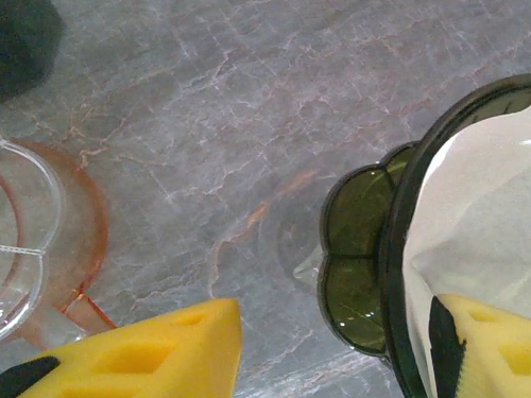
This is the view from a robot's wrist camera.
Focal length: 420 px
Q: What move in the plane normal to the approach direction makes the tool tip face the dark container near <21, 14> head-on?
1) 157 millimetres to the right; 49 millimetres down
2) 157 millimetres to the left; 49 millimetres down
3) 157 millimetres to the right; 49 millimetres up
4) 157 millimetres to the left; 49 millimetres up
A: 4
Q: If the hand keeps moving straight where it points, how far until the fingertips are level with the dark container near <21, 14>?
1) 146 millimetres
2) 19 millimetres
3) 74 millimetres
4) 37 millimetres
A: 1
